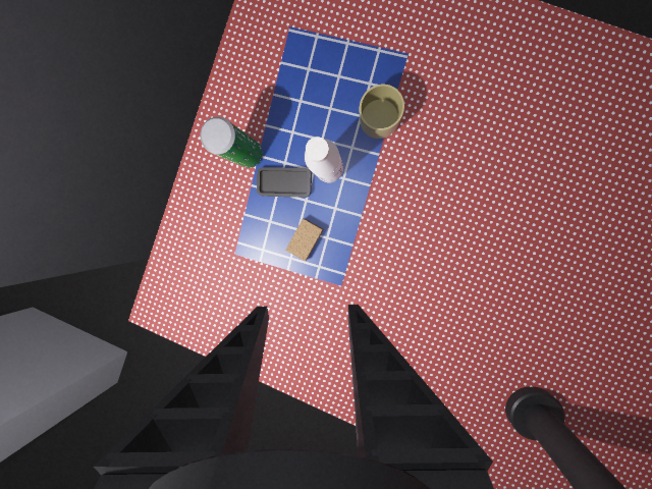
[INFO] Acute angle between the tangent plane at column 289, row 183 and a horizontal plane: 0 deg
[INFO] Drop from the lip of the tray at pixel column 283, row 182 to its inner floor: 0.3 inches
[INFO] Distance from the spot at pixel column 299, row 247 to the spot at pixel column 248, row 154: 7.1 inches
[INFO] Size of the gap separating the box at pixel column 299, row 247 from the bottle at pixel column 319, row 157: 3.0 inches
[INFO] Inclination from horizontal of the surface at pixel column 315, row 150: 0 deg
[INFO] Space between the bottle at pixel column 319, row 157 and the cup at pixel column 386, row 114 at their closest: 2.4 inches
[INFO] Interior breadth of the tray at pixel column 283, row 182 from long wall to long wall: 1.6 inches
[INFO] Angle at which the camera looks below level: 82 deg
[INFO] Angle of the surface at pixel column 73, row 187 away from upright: 0 deg
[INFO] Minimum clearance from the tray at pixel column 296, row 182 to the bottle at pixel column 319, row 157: 0.3 inches
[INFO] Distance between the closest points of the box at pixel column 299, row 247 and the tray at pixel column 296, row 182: 1.5 inches
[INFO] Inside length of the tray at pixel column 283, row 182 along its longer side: 3.5 inches
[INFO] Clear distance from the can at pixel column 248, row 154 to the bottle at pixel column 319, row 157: 4.0 inches
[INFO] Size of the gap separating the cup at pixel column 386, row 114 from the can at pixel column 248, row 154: 7.2 inches
